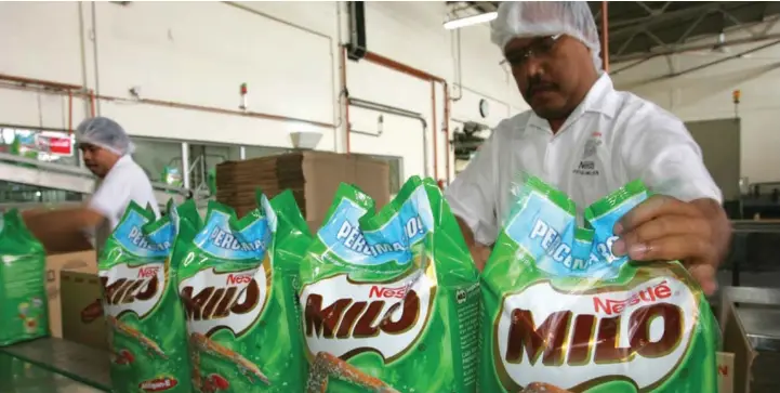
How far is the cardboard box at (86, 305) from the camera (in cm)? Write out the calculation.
Opposite edges: (81, 271), (85, 345)
Physical size ≈ 16.9 cm
Size in pixels = √((85 - 81)² + (345 - 271)²) = 74 px
Focal length ≈ 510 px
Depth = focal length · physical size / size in pixels = 510 · 16.9 / 74 = 116.5 cm
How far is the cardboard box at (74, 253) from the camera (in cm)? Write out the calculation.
Opposite edges: (29, 209), (59, 336)
Physical size ≈ 35.3 cm
Size in pixels = √((59 - 29)² + (336 - 209)²) = 130 px
Depth = focal length · physical size / size in pixels = 510 · 35.3 / 130 = 138.5 cm
